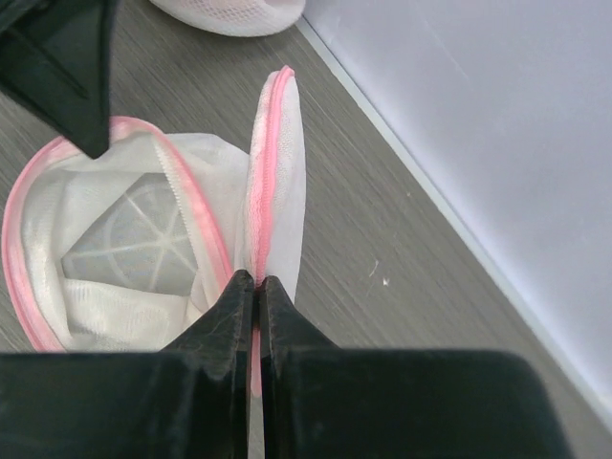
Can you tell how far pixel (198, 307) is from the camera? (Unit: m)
0.265 m
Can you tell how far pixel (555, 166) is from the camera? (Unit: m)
0.374 m
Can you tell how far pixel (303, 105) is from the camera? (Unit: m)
0.406 m
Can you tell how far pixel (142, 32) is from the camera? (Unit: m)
0.351 m
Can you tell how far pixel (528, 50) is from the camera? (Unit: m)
0.334 m
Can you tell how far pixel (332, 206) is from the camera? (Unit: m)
0.391 m
